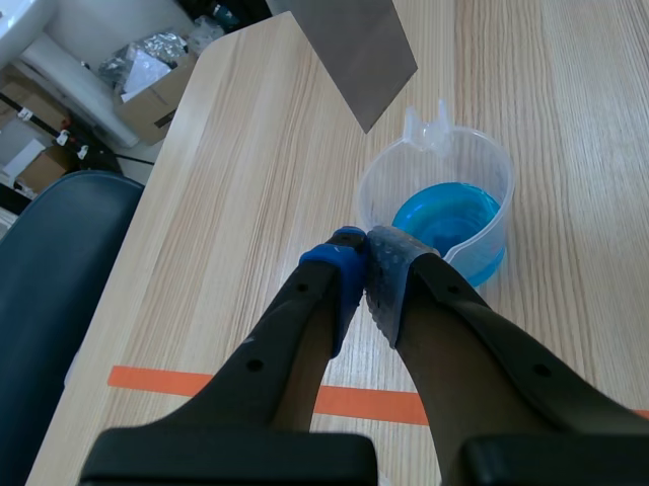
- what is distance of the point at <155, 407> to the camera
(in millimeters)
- About 353 mm.
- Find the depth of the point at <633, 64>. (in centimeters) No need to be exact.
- About 31 cm.
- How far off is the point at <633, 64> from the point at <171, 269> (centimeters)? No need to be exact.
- About 46 cm.
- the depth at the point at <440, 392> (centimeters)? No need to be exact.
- About 9 cm.
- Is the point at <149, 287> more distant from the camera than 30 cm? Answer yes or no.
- Yes.
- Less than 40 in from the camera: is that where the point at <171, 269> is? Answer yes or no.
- Yes.
